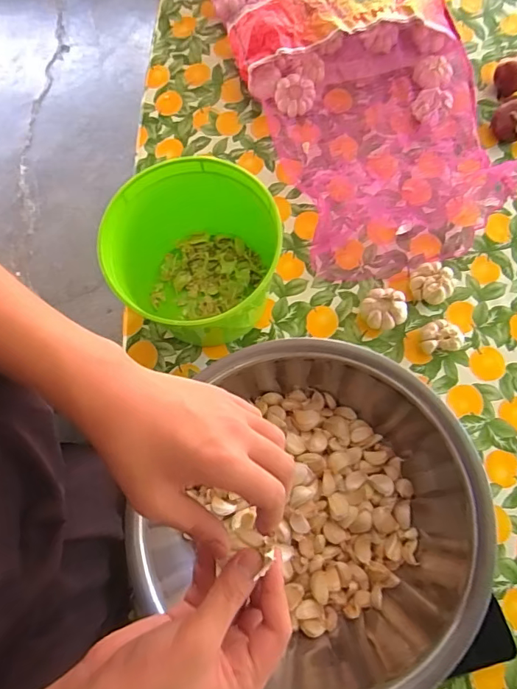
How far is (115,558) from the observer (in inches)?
20.06

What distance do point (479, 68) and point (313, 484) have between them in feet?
2.423

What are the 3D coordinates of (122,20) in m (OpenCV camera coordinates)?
(-0.502, -1.196, 1.733)

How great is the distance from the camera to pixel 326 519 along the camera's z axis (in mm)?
564

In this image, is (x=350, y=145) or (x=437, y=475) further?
(x=350, y=145)

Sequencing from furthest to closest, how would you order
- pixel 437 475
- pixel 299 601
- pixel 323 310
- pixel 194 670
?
pixel 323 310
pixel 437 475
pixel 299 601
pixel 194 670

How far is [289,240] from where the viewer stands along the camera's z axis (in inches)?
28.18

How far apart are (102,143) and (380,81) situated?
3.795 ft

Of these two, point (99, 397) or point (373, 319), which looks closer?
point (99, 397)

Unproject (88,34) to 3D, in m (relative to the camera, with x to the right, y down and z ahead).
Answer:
(-0.624, -1.139, 1.725)

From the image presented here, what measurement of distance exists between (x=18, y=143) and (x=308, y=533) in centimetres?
167.0

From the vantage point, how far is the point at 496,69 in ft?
2.486

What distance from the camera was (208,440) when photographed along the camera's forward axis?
0.297 meters

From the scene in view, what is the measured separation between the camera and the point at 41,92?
1.642m

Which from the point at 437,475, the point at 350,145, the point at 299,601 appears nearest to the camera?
the point at 299,601

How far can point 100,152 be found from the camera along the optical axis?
1.631 metres

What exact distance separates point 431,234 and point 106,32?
1643 millimetres

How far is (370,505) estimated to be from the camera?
0.569 m

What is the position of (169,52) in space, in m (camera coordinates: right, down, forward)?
(-0.156, -0.509, 0.818)

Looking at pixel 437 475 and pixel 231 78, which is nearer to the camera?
pixel 437 475

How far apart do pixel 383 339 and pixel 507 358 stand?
0.169m

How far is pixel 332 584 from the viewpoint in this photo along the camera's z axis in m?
0.544

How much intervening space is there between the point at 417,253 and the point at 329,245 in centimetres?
12.9
